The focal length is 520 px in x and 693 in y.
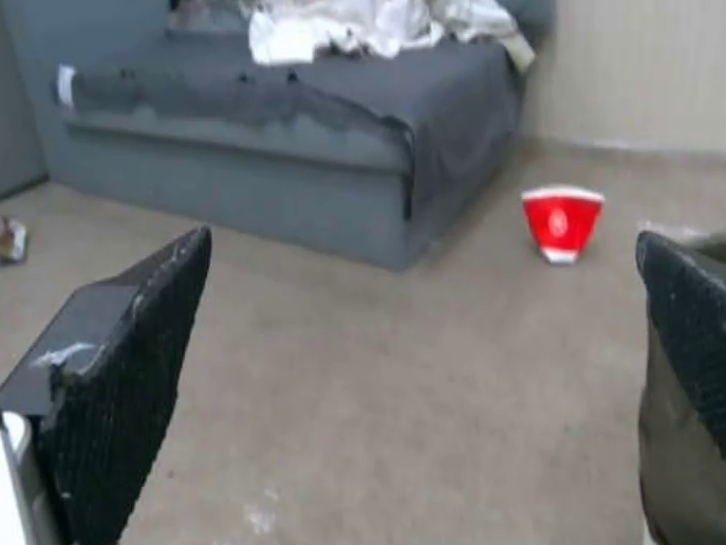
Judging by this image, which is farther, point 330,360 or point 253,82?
point 253,82

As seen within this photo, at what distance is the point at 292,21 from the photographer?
4.312 ft

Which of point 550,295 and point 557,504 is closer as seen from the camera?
point 557,504

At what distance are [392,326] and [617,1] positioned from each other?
100.8 cm

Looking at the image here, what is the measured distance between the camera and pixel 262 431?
28.33 inches

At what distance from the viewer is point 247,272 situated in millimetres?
1098

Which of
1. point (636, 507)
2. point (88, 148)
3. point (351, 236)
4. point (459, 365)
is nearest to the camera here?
point (636, 507)

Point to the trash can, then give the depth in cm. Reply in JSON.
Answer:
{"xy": [694, 485], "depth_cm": 42.7}

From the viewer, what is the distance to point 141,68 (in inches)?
51.55

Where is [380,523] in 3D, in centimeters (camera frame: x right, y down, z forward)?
(2.1, 21.4, 59.5)

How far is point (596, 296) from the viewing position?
0.946m

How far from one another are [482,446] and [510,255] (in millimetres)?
463

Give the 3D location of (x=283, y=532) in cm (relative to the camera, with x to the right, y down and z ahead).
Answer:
(-8.9, 22.0, 59.1)

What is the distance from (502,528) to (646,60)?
3.977ft

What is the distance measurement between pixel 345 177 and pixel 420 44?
15.32 inches

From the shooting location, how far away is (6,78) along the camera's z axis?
1573 millimetres

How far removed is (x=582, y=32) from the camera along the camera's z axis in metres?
1.438

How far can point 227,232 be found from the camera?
126.3 centimetres
